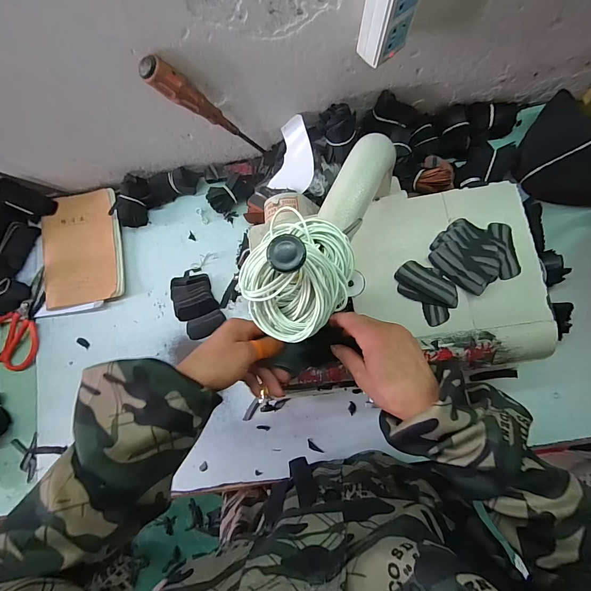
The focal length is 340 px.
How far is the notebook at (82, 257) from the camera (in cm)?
60.4
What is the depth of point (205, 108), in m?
0.466
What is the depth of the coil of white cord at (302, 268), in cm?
22.4
